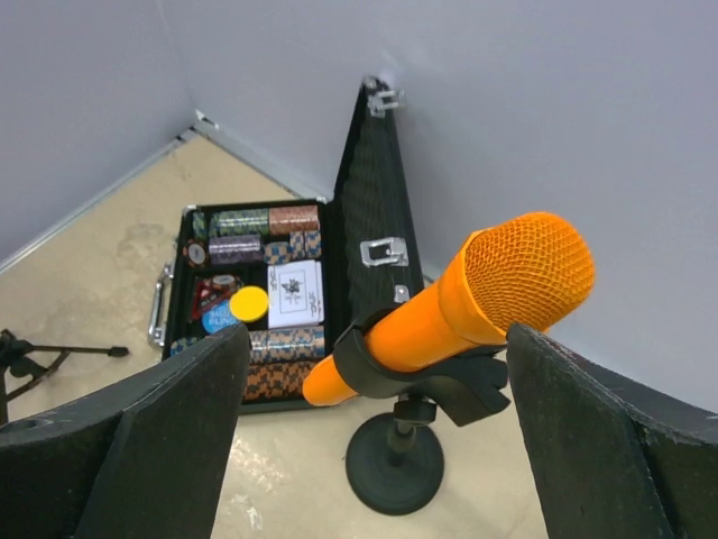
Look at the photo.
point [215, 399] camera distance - 11.0 cm.
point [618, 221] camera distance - 45.4 cm.
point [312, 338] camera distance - 58.0 cm.
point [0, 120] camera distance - 63.8 cm.
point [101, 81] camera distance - 71.2 cm.
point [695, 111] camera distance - 34.9 cm.
